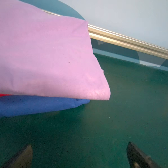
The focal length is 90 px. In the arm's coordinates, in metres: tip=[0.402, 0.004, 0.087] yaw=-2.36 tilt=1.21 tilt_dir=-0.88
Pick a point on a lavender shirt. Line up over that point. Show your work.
Lavender shirt: at (22, 55)
Spot straight below the gripper: (67, 158)
Error right in the picture ≈ -0.082 m
Error up in the picture ≈ 0.089 m
Picture right, in the arm's axes = (cos(yaw), sin(yaw)) = (cos(-2.36), sin(-2.36)) = (-0.710, -0.704)
Picture up, in the arm's axes = (-sin(yaw), cos(yaw)) = (0.704, -0.710)
Move = error right · picture right + error up · picture up = -0.082 · (-0.710, -0.704) + 0.089 · (0.704, -0.710) = (0.121, -0.005) m
New position = tip + move = (0.402, 0.004) + (0.121, -0.005) = (0.523, -0.001) m
Length of the move = √(0.121² + (-0.005)²) = 0.121 m
Lined up already (within 0.02 m)? 0.121 ≥ 0.02, so no
